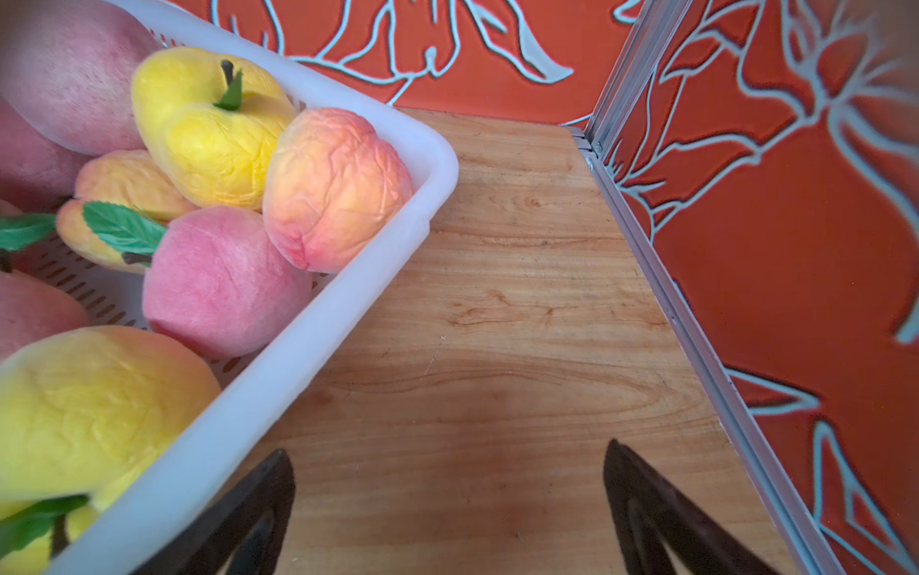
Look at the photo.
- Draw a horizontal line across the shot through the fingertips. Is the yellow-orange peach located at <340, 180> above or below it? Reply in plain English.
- The yellow-orange peach located at <340, 180> appears above the fingertips in the shot.
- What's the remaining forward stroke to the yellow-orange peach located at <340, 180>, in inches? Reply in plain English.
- Along the gripper's pointing direction, the yellow-orange peach located at <340, 180> lies ahead of the fingertips by 3 in.
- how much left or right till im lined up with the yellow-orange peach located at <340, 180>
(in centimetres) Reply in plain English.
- The lateral move that lines the hand up with the yellow-orange peach located at <340, 180> is 5 cm left.
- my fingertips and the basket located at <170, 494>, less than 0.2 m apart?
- yes
